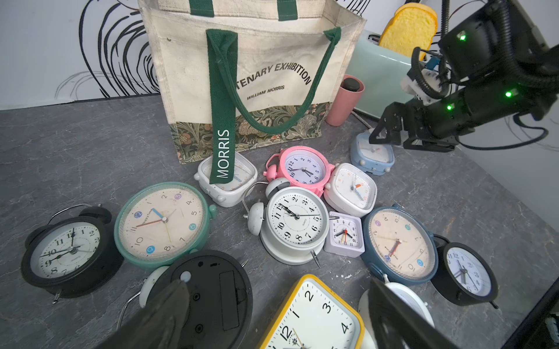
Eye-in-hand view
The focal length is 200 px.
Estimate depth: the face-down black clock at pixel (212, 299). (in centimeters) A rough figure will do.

23cm

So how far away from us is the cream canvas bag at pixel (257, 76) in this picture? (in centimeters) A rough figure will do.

30cm

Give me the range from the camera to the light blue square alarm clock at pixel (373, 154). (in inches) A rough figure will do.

18in

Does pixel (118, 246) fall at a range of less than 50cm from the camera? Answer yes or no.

yes

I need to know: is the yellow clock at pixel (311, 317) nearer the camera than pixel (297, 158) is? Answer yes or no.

yes

